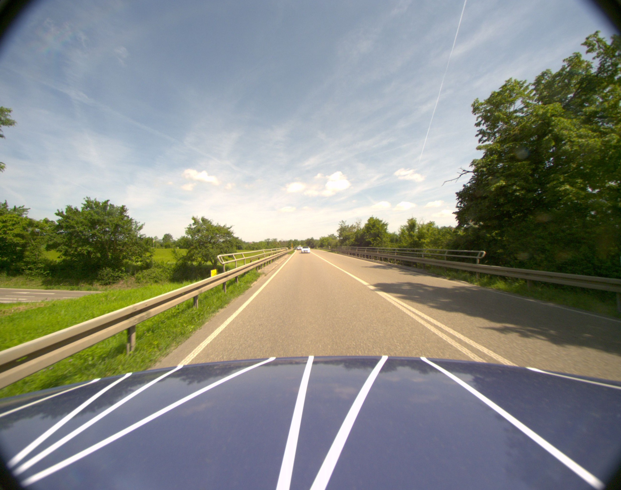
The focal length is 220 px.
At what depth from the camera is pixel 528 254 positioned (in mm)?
9279

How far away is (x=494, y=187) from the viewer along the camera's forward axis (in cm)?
969

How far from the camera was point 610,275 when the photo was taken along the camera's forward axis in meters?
6.32

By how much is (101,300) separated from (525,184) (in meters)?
18.3

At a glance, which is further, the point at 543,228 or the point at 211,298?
the point at 543,228

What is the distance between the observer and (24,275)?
101 feet

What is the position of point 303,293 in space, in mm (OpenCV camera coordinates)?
(-302, 1609, 7620)

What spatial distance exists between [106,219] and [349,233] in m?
39.8

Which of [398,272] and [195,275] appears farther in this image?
[195,275]

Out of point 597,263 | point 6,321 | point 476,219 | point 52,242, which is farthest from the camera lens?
point 52,242

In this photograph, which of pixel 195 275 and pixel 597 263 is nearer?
pixel 597 263

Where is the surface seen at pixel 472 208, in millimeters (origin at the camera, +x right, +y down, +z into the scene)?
(8533, -2037, 11586)

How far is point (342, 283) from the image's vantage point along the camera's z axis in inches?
361

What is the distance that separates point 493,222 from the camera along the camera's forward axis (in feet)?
37.4

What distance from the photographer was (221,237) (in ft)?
105

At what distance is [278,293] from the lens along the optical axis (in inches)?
305

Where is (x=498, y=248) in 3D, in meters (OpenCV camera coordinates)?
(9.56, 0.04, 11.18)

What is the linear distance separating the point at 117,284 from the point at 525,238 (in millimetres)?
42989

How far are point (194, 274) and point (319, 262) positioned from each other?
22.5 m

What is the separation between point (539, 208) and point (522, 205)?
1.11m

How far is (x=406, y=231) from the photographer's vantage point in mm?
39162

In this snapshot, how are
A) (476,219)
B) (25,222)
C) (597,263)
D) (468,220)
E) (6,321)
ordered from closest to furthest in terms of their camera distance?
(6,321), (597,263), (476,219), (468,220), (25,222)

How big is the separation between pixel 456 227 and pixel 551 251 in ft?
27.6
